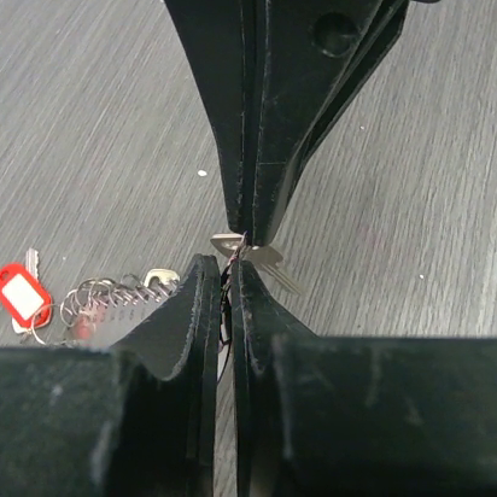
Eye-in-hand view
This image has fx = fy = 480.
How much is the width of the red tag in inches? -> 0.9 inches
Let me know the depth of the red tag. Answer in inches. -> 10.7 inches
